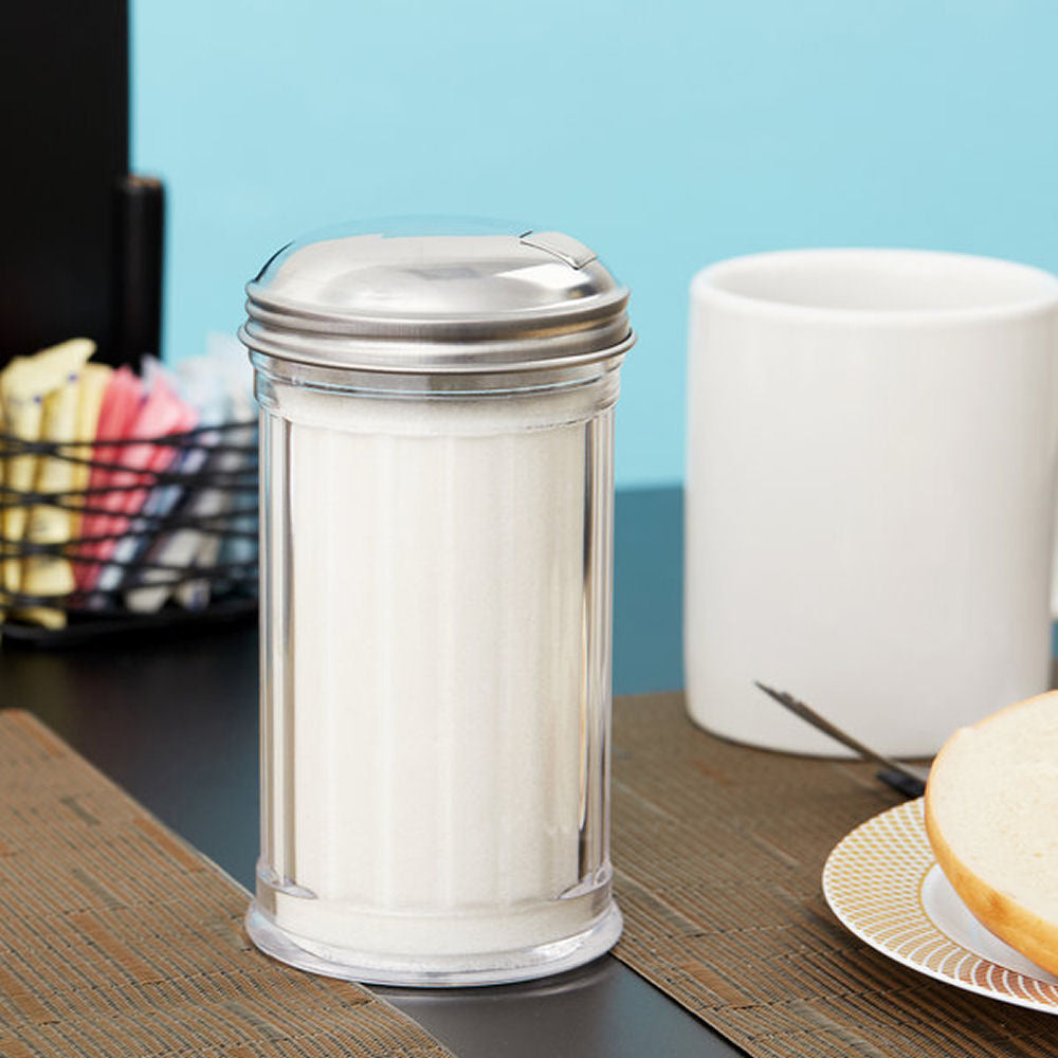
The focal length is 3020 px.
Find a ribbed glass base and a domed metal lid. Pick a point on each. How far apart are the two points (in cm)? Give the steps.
Ribbed glass base: pixel (437, 964), depth ≈ 56.0 cm
Domed metal lid: pixel (436, 301), depth ≈ 53.3 cm
Gap in the image plane ≈ 12.1 cm
Depth gap = 56.0 − 53.3 = 2.7 cm
Distance = √(gap in the image plane² + depth gap²) = √(12.1² + 2.7²) = 12.4 cm
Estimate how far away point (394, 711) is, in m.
0.552
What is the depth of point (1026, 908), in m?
0.533
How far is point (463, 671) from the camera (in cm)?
55.0
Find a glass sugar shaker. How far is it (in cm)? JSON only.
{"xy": [436, 603], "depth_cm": 54.6}
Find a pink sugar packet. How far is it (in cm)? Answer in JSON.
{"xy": [106, 429], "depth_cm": 79.3}
